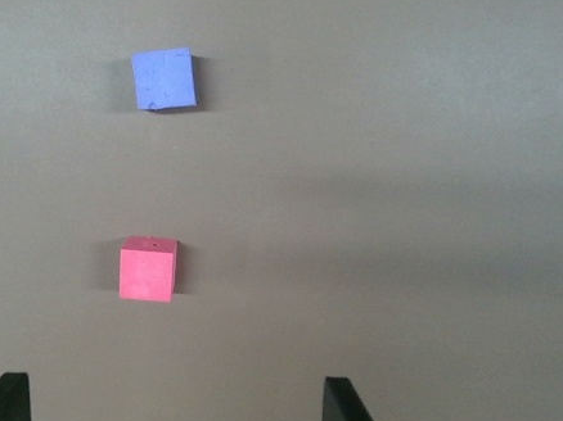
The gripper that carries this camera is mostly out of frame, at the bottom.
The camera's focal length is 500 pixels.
vertical gripper-frame offset to the purple-blue cube @ 162,71? Answer: Approximately 0.184 m up.
Report the distance the purple-blue cube @ 162,71 lies ahead of the fingertips along the gripper's heading. Answer: Looks like 0.378 m.
Which direction and how far sideways to align the fingertips with the purple-blue cube @ 162,71? Answer: Looks like 0.039 m to the left.
What distance lies between the pinkish-red cube @ 148,257 and the tips of the gripper? Answer: The fingertips are 0.404 m from the pinkish-red cube @ 148,257.
